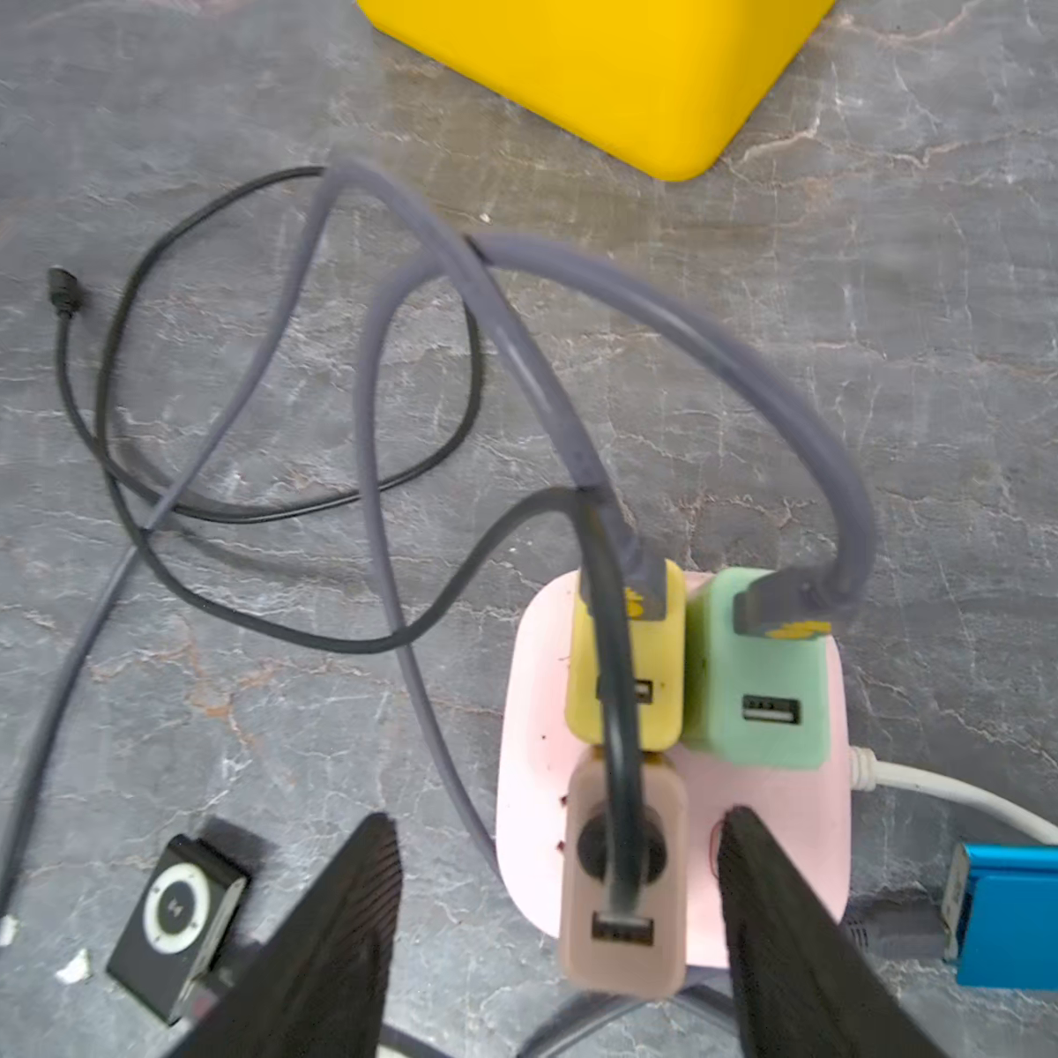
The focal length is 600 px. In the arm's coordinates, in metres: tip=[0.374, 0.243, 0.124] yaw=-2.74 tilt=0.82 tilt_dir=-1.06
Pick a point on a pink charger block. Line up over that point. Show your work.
Pink charger block: at (802, 802)
Going straight down, the gripper lands at: (567, 831)
Error right in the image ≈ 0.057 m
Error up in the image ≈ 0.004 m
Image right, in the arm's axes = (cos(yaw), sin(yaw)) = (cos(-2.74), sin(-2.74)) = (-0.920, -0.391)
Image up, in the arm's axes = (-sin(yaw), cos(yaw)) = (0.391, -0.920)
Move = error right · image right + error up · image up = 0.057 · (-0.920, -0.391) + 0.004 · (0.391, -0.920) = (-0.051, -0.026) m
Goal = tip + move = (0.374, 0.243) + (-0.051, -0.026) = (0.323, 0.217) m
Length of the move = √((-0.051)² + (-0.026)²) = 0.057 m
Lined up already (within 0.02 m)? 0.057 ≥ 0.02, so no
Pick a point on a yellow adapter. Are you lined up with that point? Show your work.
Yellow adapter: at (655, 637)
Going straight down, the gripper lands at: (567, 831)
Error right in the image ≈ 0.020 m
Error up in the image ≈ 0.037 m
Image right, in the arm's axes = (cos(yaw), sin(yaw)) = (cos(-2.74), sin(-2.74)) = (-0.920, -0.391)
Image up, in the arm's axes = (-sin(yaw), cos(yaw)) = (0.391, -0.920)
Move = error right · image right + error up · image up = 0.020 · (-0.920, -0.391) + 0.037 · (0.391, -0.920) = (-0.004, -0.042) m
Goal = tip + move = (0.374, 0.243) + (-0.004, -0.042) = (0.370, 0.201) m
Length of the move = √((-0.004)² + (-0.042)²) = 0.042 m
Lined up (within 0.02 m)? 0.042 ≥ 0.02, so no
